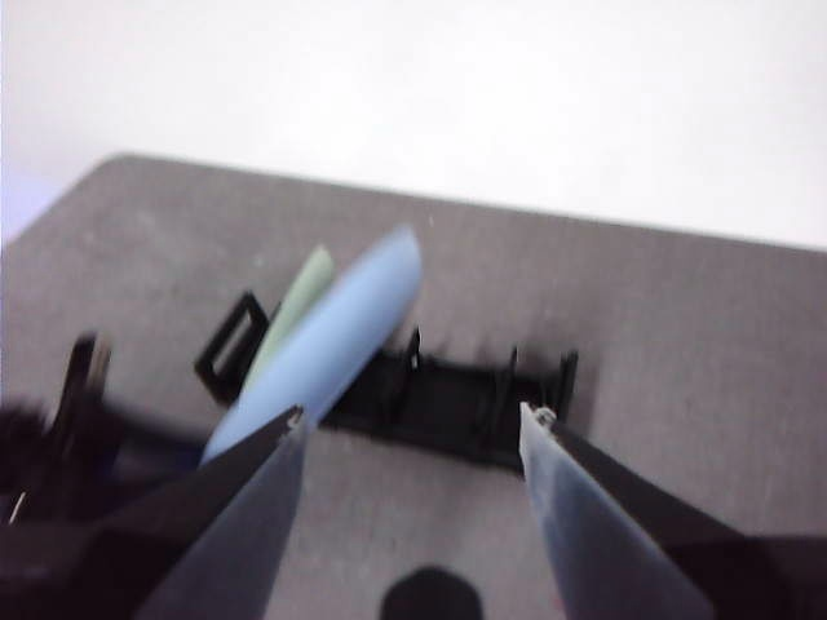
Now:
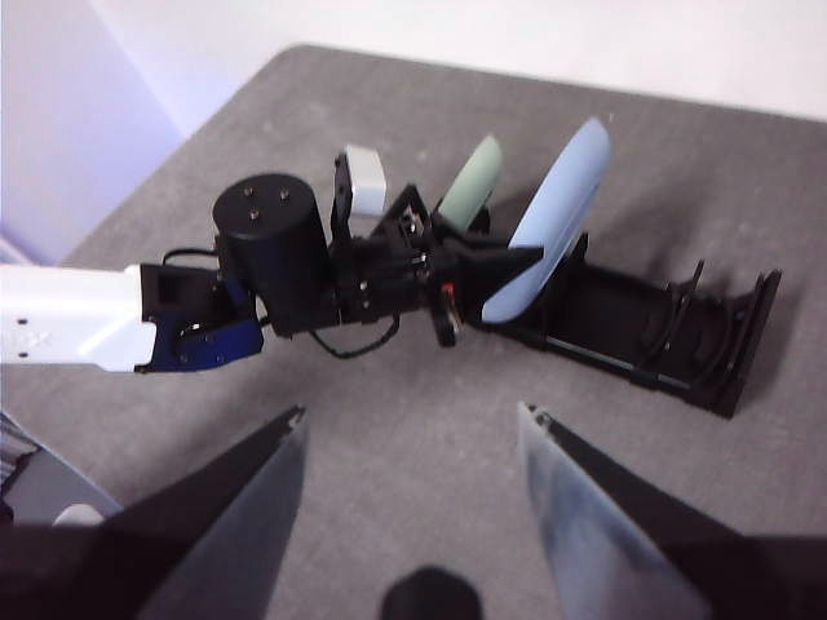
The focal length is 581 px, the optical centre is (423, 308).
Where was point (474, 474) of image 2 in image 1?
[331, 580]
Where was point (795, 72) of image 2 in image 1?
[572, 183]
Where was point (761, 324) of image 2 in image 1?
[567, 398]
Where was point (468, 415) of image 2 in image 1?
[320, 518]
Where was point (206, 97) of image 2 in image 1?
[17, 205]
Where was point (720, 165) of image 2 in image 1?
[523, 261]
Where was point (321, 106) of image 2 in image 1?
[149, 215]
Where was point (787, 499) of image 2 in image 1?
hidden
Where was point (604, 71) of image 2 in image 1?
[421, 182]
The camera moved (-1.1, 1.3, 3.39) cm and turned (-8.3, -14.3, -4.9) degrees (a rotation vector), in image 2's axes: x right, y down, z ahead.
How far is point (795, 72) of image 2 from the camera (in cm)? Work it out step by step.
Match in image 1: (572, 183)
Lens distortion: small
Without the rotation = (572, 183) rotated by (8.3, 14.3, 4.9) degrees = (768, 94)
Shift in x = 768 - 795 = -27 px
Pixels from centre = 768 - 423 = 345 px
Depth = (focal length * move right - pixels from centre * move ahead) / shift = (581 * (-1.1) - 345 * 3.39) / (-27) = (-639.1 - 1169.55) / (-27) = -1808.65 / (-27) = 67.0 cm
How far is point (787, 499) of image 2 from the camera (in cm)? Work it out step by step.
Match in image 1: hidden, so can't triangulate
Depth: about 48.7 cm
